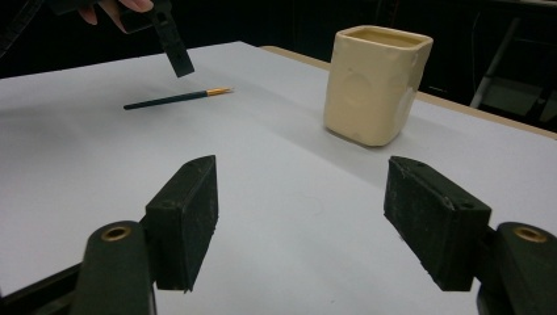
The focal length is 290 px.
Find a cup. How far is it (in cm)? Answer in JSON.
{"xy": [380, 54], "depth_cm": 25.8}
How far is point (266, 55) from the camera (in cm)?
59.2
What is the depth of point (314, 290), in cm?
17.7
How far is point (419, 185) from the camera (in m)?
0.080
